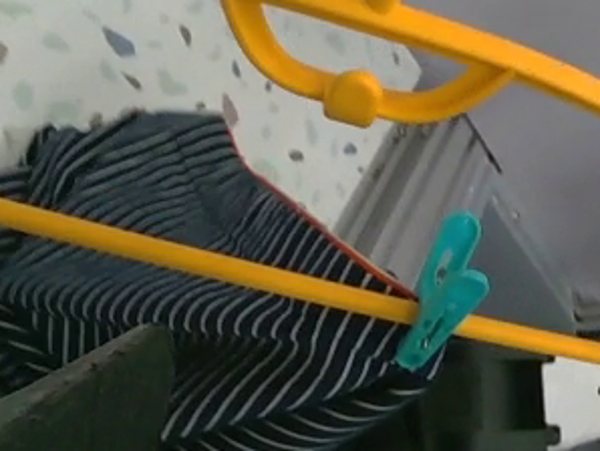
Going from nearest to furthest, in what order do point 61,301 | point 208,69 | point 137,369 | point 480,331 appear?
point 137,369, point 480,331, point 61,301, point 208,69

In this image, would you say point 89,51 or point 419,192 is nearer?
point 89,51

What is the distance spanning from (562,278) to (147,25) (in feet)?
1.663

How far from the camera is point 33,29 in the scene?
0.440m

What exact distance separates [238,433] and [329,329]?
5.1cm

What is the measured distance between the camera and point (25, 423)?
104 mm

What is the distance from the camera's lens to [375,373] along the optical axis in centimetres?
24.6

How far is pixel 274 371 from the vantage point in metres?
0.271

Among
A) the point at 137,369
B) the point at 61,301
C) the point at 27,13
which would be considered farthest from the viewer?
the point at 27,13

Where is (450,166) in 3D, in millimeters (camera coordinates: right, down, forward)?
(133, -53, 686)

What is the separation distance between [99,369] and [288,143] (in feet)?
1.448

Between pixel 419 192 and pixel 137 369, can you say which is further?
pixel 419 192

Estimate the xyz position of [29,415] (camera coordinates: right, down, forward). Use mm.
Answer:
(-33, 24, 106)

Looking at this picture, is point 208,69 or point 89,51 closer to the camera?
point 89,51

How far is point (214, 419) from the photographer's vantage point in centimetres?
27.8

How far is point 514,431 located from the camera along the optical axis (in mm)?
431

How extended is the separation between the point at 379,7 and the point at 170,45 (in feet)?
1.205

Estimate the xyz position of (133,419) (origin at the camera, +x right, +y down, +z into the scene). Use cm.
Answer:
(-2.6, 3.2, 13.7)

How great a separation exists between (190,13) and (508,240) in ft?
1.234

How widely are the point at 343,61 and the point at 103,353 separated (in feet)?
1.673

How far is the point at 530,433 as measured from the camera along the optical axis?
1.414 feet

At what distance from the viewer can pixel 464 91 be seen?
0.167m

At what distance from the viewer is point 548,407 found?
435mm
